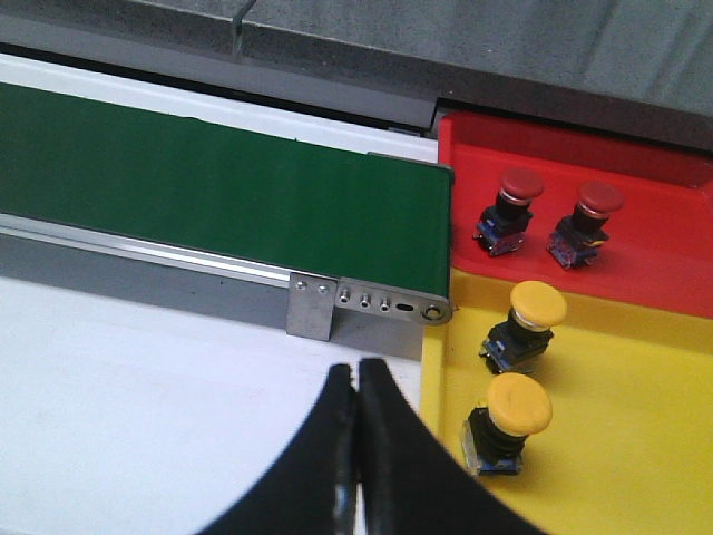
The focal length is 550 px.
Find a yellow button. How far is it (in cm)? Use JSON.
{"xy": [518, 404], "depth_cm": 31.2}
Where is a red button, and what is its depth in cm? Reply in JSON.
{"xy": [520, 183], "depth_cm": 45.9}
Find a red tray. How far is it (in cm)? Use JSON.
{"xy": [654, 262], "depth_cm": 52.6}
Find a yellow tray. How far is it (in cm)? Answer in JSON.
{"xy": [619, 463], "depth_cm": 37.5}
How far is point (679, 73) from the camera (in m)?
0.626
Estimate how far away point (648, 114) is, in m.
0.567
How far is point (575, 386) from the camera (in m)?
0.414
